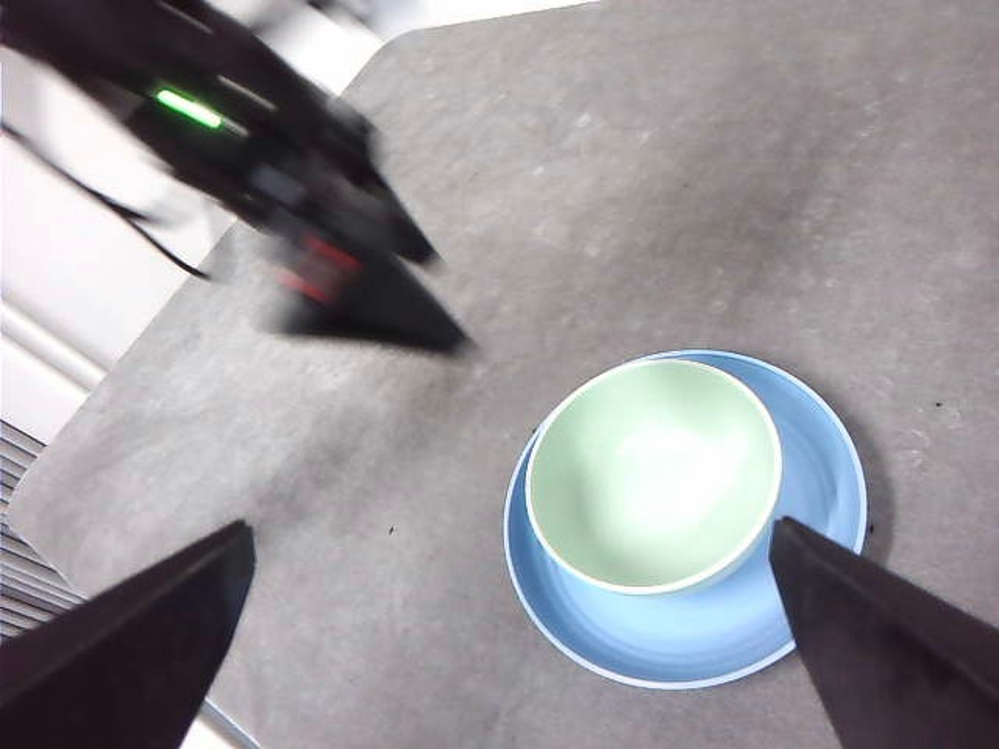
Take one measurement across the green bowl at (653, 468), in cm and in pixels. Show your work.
Real size ≈ 13.1 cm
Opposite edges: (528, 475), (779, 475)
Size in the image = 779 − 528 = 251 px
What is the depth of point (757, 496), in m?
0.38
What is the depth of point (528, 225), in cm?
61.3
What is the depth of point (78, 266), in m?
1.27
